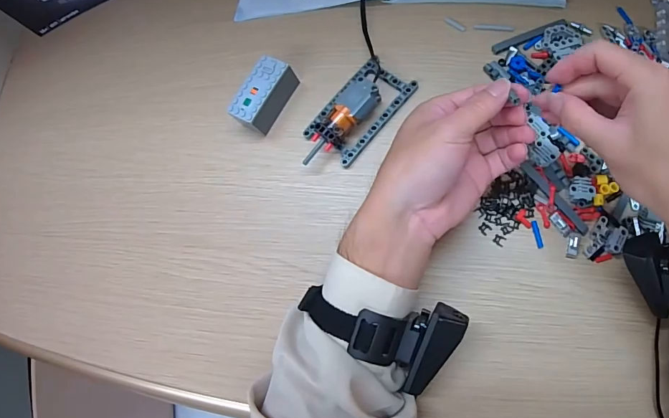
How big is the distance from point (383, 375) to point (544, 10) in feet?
1.251

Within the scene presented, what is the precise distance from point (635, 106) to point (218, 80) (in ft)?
1.284

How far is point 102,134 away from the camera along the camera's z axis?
47.8cm

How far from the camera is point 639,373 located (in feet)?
0.973

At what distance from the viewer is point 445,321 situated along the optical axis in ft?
0.959

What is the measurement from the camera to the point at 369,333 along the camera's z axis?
0.282m

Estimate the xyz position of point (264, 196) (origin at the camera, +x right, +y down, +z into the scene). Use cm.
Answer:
(-6.6, -1.3, 41.2)

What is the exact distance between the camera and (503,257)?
35.0cm

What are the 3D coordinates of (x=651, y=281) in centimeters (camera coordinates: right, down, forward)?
(23.0, 4.7, 25.9)

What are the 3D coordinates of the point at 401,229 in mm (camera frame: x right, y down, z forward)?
(43, 13, 284)

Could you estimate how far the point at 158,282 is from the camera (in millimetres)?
423

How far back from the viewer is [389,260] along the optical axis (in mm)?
285

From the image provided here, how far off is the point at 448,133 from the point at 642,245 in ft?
0.549

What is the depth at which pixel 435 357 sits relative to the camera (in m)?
0.299

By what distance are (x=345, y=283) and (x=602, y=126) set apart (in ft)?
0.639

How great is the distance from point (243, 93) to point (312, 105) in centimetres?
6.8

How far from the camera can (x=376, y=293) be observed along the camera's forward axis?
0.936 ft
